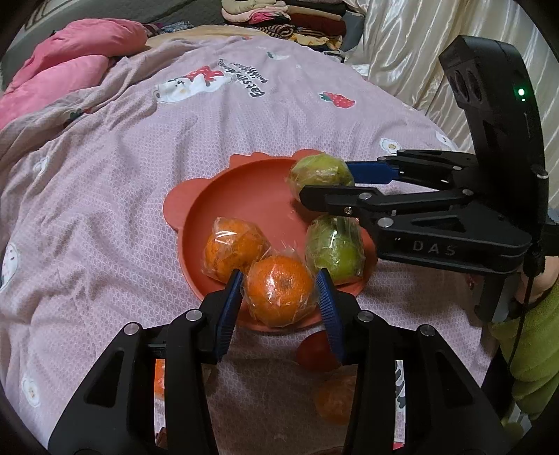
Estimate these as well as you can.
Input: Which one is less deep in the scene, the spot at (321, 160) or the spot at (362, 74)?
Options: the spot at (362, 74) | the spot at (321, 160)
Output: the spot at (321, 160)
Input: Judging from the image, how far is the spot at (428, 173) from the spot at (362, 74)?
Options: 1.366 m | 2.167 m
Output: 1.366 m
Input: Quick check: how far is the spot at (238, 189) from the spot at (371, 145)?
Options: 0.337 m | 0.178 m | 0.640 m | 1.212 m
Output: 0.178 m
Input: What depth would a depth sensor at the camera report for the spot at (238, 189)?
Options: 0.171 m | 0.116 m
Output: 0.171 m
